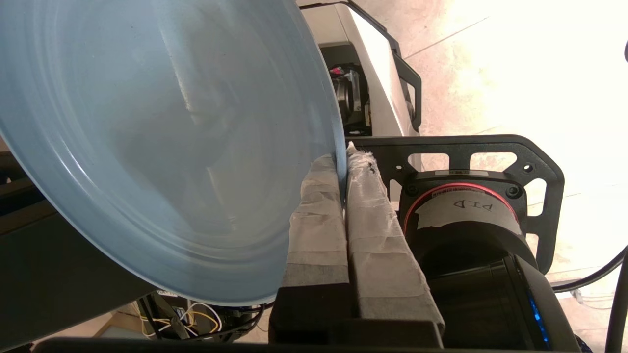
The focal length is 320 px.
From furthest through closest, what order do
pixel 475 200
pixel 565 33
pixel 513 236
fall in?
pixel 565 33 > pixel 475 200 > pixel 513 236

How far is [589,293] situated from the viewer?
3.799 feet

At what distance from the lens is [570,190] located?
3.367 feet

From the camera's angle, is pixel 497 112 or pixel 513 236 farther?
pixel 497 112

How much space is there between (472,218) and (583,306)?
1461mm

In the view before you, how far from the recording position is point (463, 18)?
900 mm

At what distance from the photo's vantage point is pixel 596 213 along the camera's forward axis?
104.4cm

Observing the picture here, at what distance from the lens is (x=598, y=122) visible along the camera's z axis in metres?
0.926

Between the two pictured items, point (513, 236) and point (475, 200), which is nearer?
point (513, 236)

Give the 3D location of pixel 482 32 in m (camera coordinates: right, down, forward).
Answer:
(0.486, -0.423, 0.904)

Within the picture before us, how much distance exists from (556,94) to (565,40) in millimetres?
147

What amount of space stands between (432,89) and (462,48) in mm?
144

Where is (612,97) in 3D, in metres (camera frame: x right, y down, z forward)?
(0.851, -0.230, 0.891)

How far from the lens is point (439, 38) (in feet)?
3.087

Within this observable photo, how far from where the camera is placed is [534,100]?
3.101ft

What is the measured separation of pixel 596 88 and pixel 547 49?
0.606ft

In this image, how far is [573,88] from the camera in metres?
0.906
